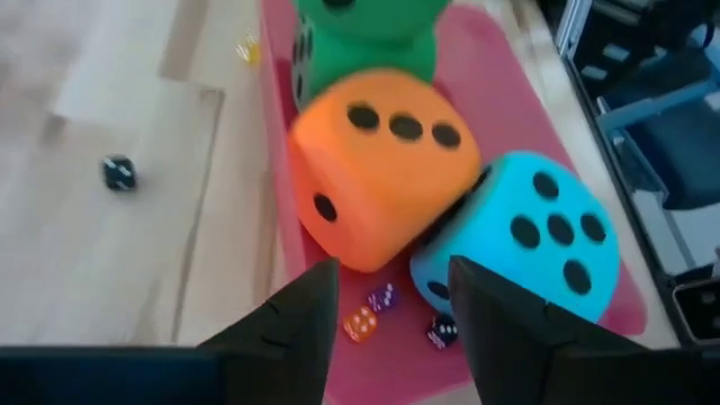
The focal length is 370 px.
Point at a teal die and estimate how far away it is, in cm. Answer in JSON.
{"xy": [529, 237], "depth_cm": 16.9}
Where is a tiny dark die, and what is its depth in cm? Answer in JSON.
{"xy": [118, 172], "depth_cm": 18.8}
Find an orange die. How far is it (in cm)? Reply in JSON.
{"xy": [383, 169], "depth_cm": 16.4}
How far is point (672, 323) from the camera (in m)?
0.292
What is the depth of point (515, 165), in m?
0.191
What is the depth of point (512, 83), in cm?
30.1
